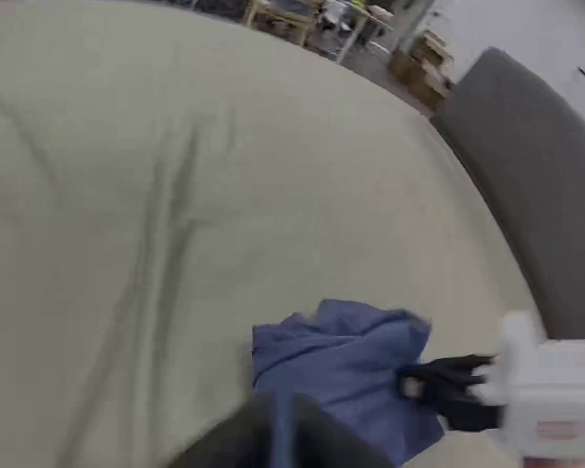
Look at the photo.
point x=382, y=405 / point x=127, y=431 distance (inches) = 9
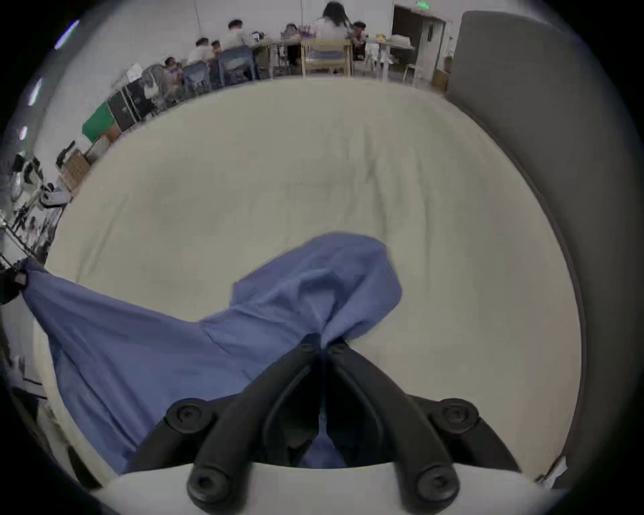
point x=190, y=163 / point x=386, y=270 distance (inches) = 15
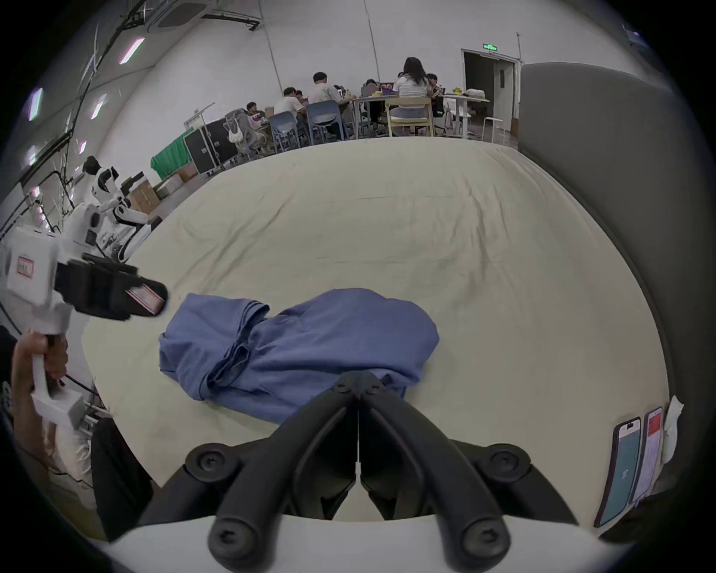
point x=234, y=400 / point x=532, y=327 distance (inches) = 15
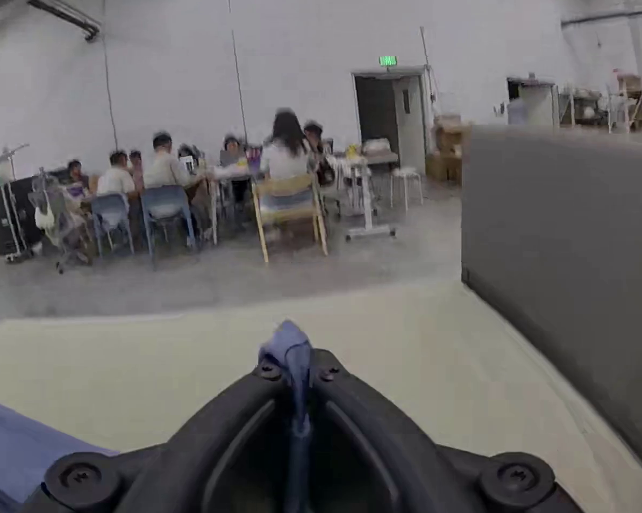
point x=513, y=321 / point x=292, y=161 distance (inches) = 78
